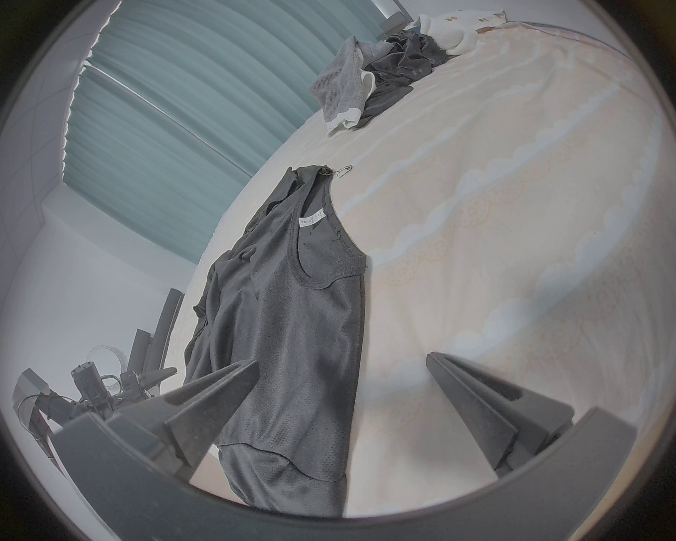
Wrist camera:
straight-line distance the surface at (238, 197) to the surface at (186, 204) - 1.02 meters
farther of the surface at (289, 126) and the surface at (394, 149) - The surface at (289, 126)
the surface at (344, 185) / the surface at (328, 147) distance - 0.18 meters
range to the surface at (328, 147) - 0.31 meters
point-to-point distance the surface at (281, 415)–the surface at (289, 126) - 1.71 meters
